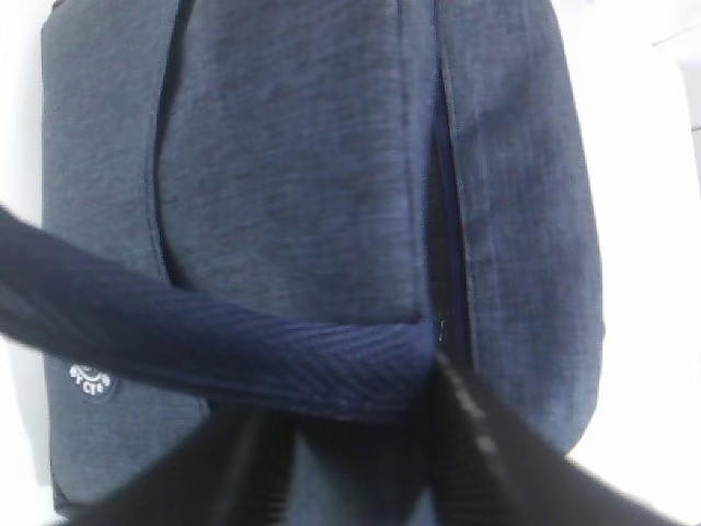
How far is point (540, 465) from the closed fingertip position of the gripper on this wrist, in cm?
4.9

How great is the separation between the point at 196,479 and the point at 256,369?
0.066 ft

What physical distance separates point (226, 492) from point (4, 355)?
162 mm

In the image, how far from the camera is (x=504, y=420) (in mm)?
92

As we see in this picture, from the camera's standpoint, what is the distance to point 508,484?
79mm

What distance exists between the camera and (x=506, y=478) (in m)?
0.08

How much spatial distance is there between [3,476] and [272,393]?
158mm

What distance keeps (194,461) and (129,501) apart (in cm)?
1.2

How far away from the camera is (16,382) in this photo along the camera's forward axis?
0.20 m

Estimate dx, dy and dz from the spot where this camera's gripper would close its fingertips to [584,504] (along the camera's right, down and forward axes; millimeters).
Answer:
(27, -2, -51)

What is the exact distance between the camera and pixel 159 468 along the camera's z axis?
78mm

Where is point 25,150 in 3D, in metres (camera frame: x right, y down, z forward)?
(-0.124, -0.036, 0.207)

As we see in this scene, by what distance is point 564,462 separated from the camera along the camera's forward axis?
0.08 meters

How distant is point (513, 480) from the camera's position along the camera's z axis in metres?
0.08

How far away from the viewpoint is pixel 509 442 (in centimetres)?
8.6

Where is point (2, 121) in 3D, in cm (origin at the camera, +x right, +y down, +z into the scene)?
(-13.0, -4.6, 20.4)

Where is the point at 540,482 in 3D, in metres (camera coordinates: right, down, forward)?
(0.026, 0.032, 0.074)

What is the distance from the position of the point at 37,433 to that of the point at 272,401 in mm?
154

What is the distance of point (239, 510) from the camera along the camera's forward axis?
0.261ft

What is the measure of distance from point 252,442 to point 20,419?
15.3 centimetres
